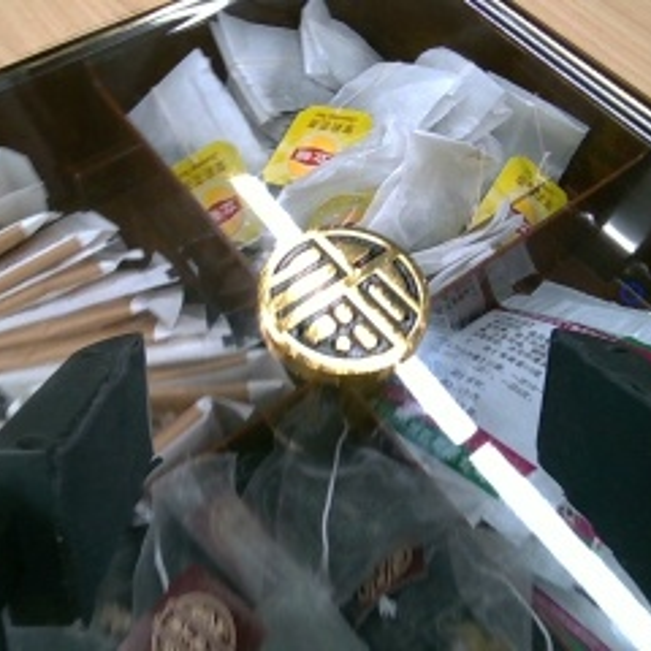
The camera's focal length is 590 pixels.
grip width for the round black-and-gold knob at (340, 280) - 0.031 meters
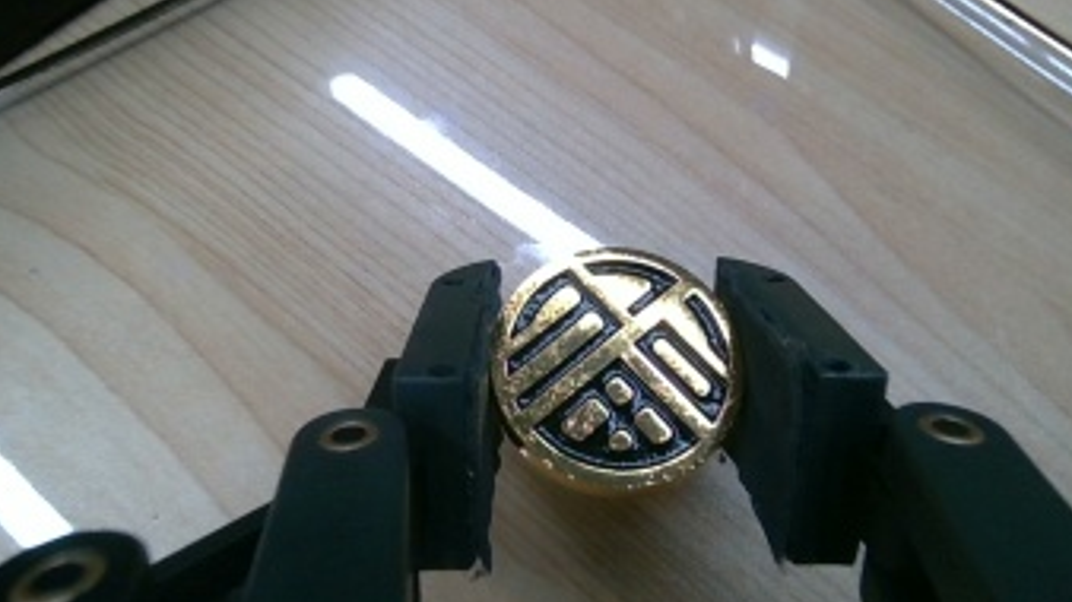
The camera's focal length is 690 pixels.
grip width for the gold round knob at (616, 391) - 0.030 meters
